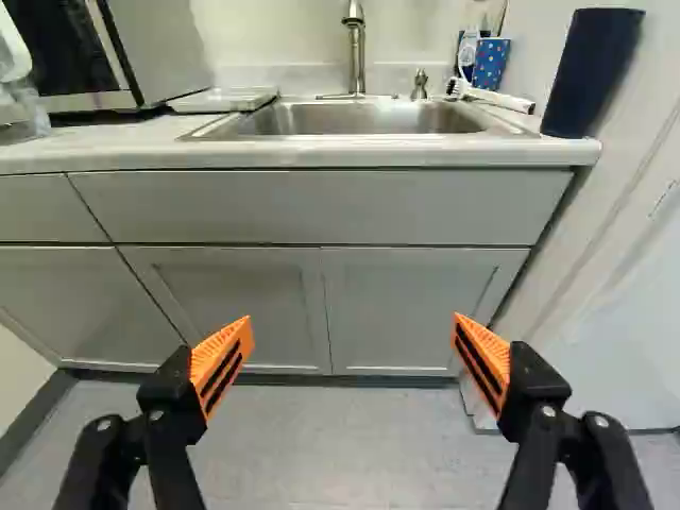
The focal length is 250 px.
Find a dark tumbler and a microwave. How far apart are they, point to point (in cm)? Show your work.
Dark tumbler: at (602, 34), depth ≈ 32.4 cm
Microwave: at (121, 55), depth ≈ 49.9 cm
Gap across the image ≈ 81.9 cm
Depth gap = 49.9 - 32.4 = 17.5 cm
Straight-line distance = √(gap across the image² + depth gap²) = √(81.9² + 17.5²) = 83.7 cm
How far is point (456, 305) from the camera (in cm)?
68.6
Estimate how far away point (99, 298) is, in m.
0.67
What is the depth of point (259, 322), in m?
0.73
